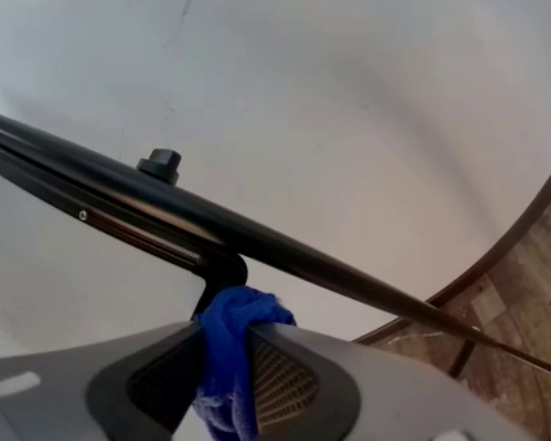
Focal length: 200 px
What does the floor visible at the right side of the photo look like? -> It looks like brown wooden planks with a worn, patchy pattern.
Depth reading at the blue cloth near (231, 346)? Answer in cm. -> Estimated at 9.3cm.
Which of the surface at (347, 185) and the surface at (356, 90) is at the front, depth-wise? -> The surface at (356, 90) is nearer.
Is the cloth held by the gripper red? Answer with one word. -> No
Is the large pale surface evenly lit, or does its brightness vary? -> Its brightness varies, with soft shadows and brighter patches across it.
